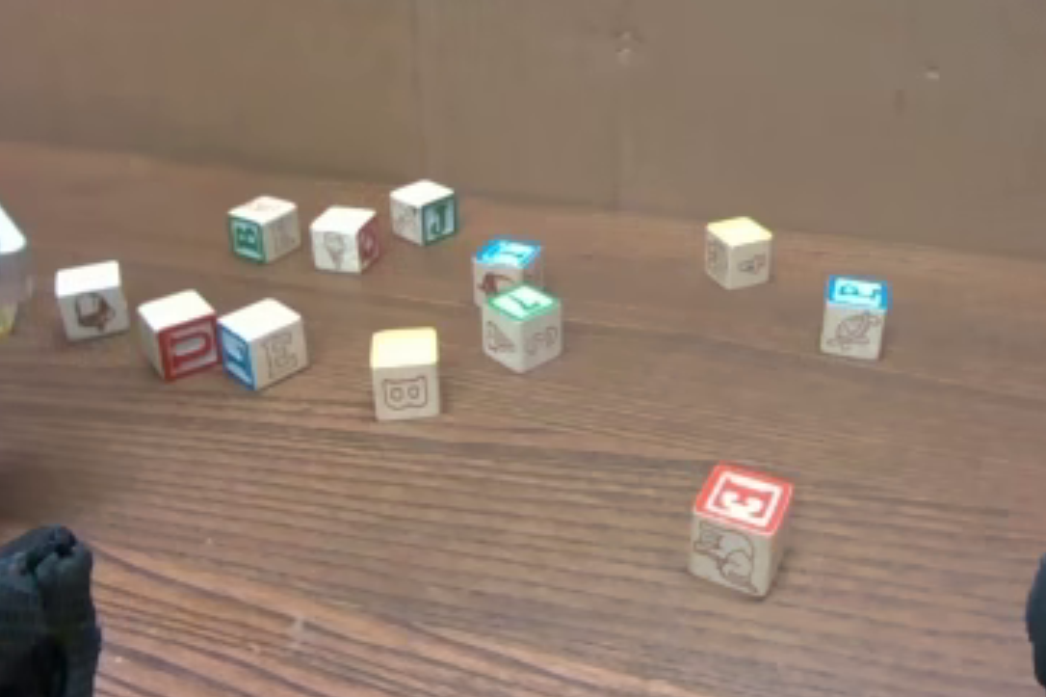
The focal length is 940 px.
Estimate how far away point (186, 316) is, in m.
0.457
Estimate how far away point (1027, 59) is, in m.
0.545
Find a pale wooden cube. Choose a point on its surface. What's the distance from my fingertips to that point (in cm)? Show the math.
Where the fingertips would meet: at (581, 580), depth ≈ 9.5 cm
Pale wooden cube: at (744, 501), depth ≈ 33.5 cm
Ahead = object depth - fingertip depth = 33.5 - 9.5 = 24.0 cm
Right of the fingertips ≈ 5.7 cm
Down from the fingertips ≈ 6.0 cm
Straight-line distance = √(ahead² + right² + down²) = √(24.0² + 5.7² + 6.0²) = 25.4 cm
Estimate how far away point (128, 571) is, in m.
0.346
